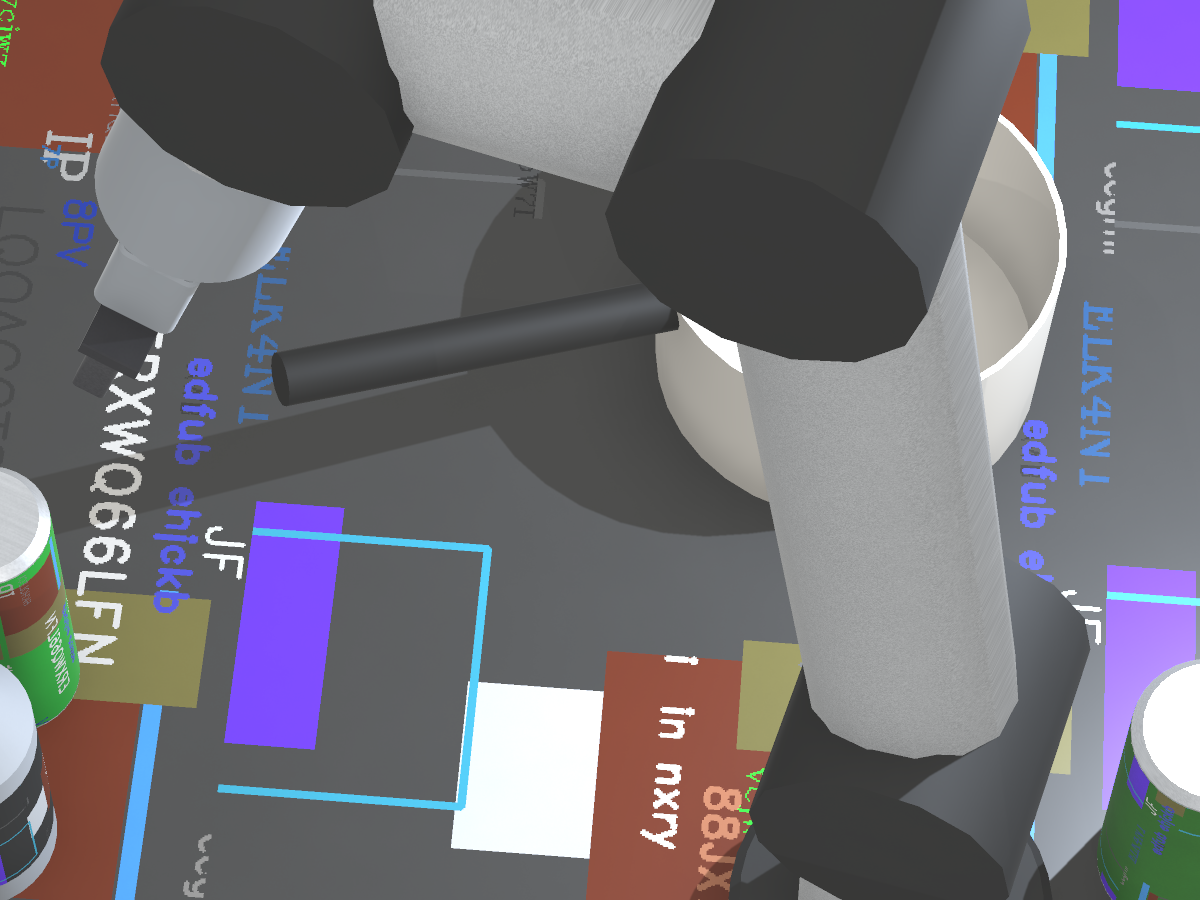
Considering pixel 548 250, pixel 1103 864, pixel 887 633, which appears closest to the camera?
pixel 887 633

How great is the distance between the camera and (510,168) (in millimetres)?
1904

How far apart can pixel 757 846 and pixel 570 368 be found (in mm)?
255

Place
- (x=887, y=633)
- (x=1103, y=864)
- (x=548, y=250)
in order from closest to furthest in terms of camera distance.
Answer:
(x=887, y=633), (x=1103, y=864), (x=548, y=250)

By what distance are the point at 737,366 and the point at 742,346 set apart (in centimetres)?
40.7

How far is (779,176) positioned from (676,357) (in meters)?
0.597

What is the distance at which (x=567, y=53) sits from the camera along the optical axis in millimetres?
1254

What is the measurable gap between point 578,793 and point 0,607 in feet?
0.826

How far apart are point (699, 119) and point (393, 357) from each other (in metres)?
0.521

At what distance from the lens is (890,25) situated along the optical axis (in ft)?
4.017

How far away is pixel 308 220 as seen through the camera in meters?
1.889

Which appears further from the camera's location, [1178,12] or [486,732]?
[1178,12]

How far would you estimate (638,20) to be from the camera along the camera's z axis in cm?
124.8

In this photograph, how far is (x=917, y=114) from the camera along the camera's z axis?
3.997 feet

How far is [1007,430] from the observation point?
1.815 metres

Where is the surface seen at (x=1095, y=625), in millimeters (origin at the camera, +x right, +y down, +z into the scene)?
(206, 73, 1794)

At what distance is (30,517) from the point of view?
1.659 metres

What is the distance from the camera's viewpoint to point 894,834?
152.2 cm

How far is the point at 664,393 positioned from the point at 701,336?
9.6 cm

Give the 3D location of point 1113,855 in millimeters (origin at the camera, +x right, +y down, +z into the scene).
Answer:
(203, 160, 1703)

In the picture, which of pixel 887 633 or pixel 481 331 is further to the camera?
pixel 481 331

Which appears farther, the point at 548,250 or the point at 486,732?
the point at 548,250

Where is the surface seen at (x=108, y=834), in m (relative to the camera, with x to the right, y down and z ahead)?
(-0.198, 0.155, 1.740)
